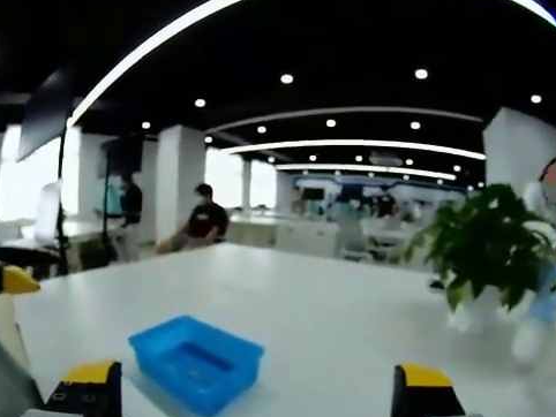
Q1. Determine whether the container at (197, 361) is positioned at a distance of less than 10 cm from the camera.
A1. No.

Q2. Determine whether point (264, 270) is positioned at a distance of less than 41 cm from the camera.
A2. No.

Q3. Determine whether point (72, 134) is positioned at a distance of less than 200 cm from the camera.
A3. No.

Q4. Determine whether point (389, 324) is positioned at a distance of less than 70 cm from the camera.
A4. Yes.

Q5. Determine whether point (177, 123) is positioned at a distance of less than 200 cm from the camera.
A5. No.

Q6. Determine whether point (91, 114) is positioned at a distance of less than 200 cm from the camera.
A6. No.

